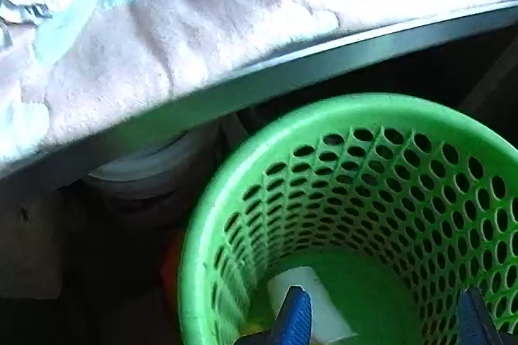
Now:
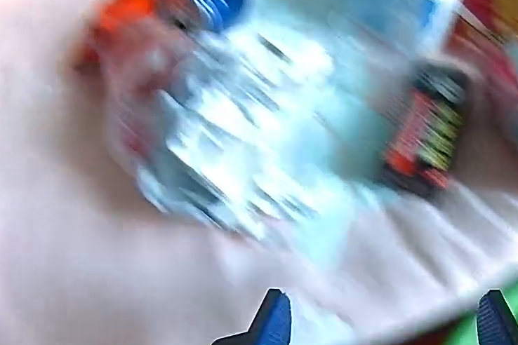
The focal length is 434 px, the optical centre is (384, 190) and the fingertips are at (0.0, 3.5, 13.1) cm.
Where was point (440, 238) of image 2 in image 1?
[172, 20]
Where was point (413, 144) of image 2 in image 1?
out of view
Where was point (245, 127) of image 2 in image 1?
out of view
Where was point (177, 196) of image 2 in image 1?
out of view
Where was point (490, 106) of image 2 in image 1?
out of view
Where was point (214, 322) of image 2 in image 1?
out of view
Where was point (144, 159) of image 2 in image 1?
out of view
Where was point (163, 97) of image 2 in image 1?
out of view
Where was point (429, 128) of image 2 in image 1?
out of view
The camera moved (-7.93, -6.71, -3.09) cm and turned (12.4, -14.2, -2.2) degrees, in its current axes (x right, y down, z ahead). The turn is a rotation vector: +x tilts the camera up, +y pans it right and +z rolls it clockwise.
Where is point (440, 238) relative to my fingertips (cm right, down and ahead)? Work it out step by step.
In image 1: (172, 20)
Lens distortion: too large to triangulate
Depth ≈ 23.4 cm
Right of the camera = (x - centre x) × depth / focal length = (440 - 384) × 23.4 / 434 = 3.0 cm
Down from the camera = (y - centre y) × depth / focal length = (238 - 190) × 23.4 / 434 = 2.6 cm
From the fingertips = (right, down, depth) - fingertips = (3.0, 2.6, 23.4) - (0.0, 3.5, 13.1) = (3.0, -0.9, 10.3) cm
Would the fingertips close on that exact spot? no
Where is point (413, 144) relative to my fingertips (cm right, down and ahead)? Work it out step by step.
In image 1: out of view, so can't triangulate
Depth ≈ 26.0 cm
Right of the camera = (x - centre x) × depth / focal length = (413 - 384) × 26.0 / 434 = 1.7 cm
Down from the camera = (y - centre y) × depth / focal length = (144 - 190) × 26.0 / 434 = -2.8 cm
From the fingertips = (right, down, depth) - fingertips = (1.7, -2.8, 26.0) - (0.0, 3.5, 13.1) = (1.7, -6.3, 12.9) cm
Would the fingertips close on that exact spot? no
